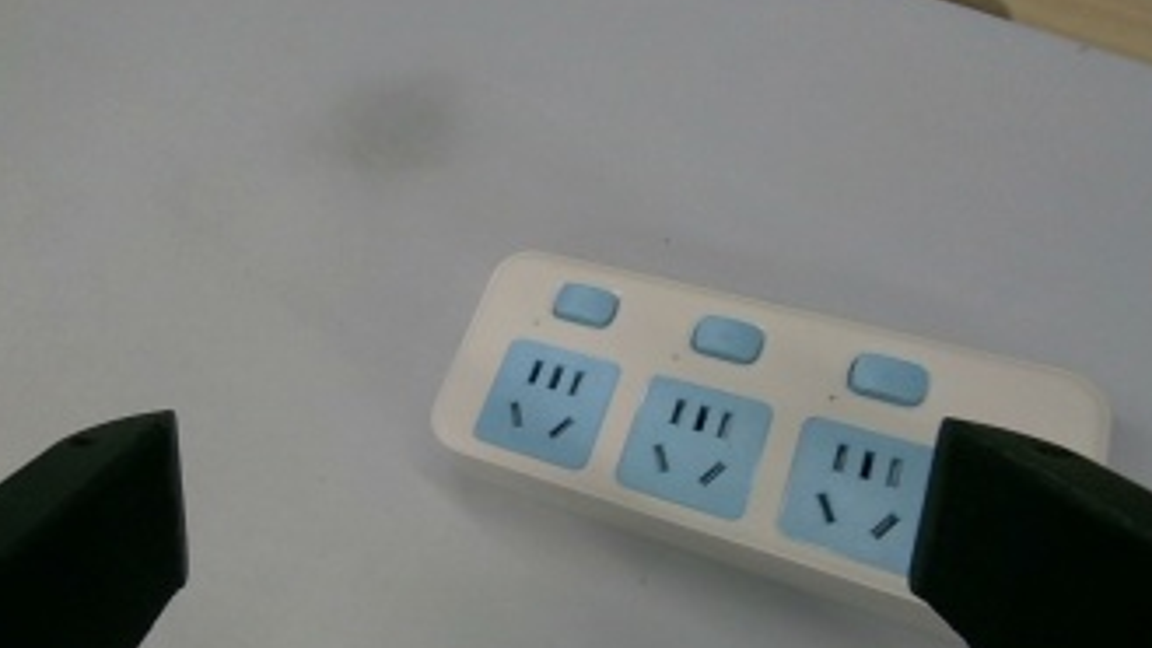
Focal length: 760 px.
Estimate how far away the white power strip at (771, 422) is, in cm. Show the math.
Physical size ≈ 7.1 cm
Endpoints: (728, 557), (807, 314)
Size in the image = √((807 − 728)² + (557 − 314)²) = 256 px
Depth = focal length × physical size / size in the image = 760 × 7.1 / 256 = 21.1 cm
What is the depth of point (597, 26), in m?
0.313
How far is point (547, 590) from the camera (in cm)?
22.1
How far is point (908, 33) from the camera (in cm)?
27.8
